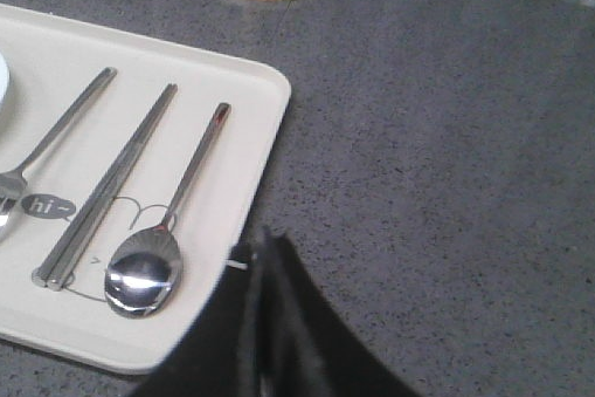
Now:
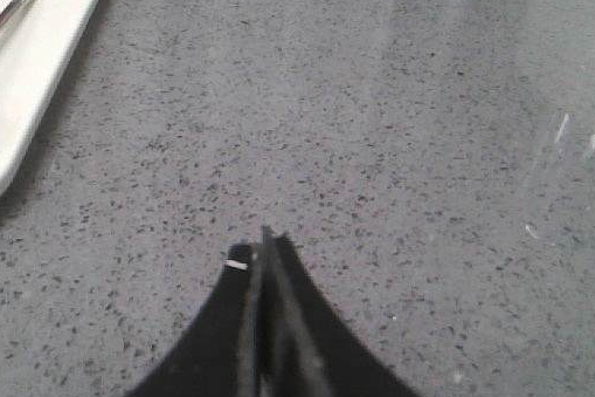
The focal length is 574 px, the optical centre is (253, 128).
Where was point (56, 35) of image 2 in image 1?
[242, 161]
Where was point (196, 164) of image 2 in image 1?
hidden
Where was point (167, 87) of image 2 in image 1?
[324, 240]
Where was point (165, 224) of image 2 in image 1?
out of view
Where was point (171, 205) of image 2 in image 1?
hidden
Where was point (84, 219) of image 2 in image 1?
hidden
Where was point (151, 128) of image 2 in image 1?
hidden
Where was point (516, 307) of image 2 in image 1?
out of view
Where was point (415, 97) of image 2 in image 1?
[537, 302]
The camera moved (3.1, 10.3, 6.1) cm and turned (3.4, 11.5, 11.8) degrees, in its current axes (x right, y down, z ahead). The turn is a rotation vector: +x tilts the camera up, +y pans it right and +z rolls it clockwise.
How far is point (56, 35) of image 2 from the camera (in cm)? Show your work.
Match in image 1: (242, 161)
Lens distortion: small
Corrected for the turn = (242, 161) rotated by (-3.4, -11.5, -11.8) degrees = (136, 210)
Parallax in y = 210 - 35 = 175 px
Pixels from centre = 210 - 128 = 82 px
Depth = (focal length * move down - pixels from centre * move ahead) / parallax = (574 * 10.3 - 82 * 6.1) / 175 = (5912.2 - 500.2) / 175 = 5412 / 175 = 30.9 cm
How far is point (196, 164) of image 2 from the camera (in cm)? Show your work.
Match in image 1: hidden, so can't triangulate
Estimated depth ≈ 22.8 cm
